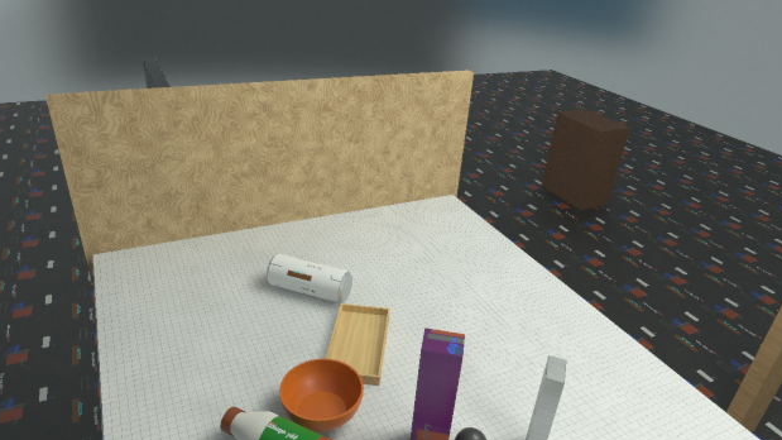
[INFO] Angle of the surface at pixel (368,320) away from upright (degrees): 89
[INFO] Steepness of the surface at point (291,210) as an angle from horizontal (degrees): 90
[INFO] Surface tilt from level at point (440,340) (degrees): 0
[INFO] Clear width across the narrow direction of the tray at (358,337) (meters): 0.072
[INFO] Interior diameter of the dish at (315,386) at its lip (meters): 0.097
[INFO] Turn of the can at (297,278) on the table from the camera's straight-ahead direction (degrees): 73
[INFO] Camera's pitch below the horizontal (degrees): 29
